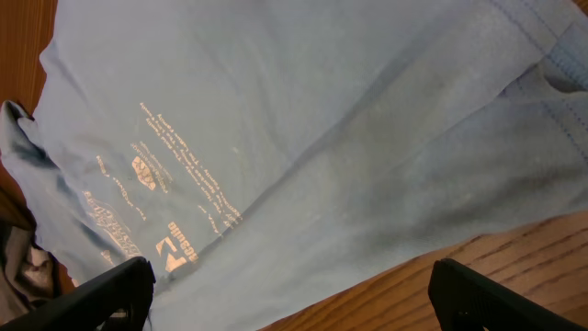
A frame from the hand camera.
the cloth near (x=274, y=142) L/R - left
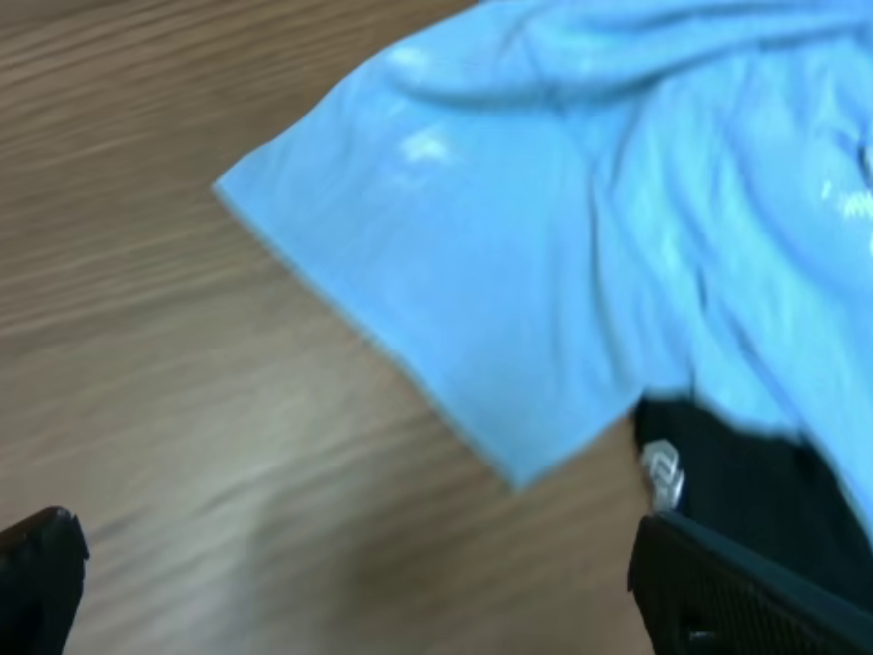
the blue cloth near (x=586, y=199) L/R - right
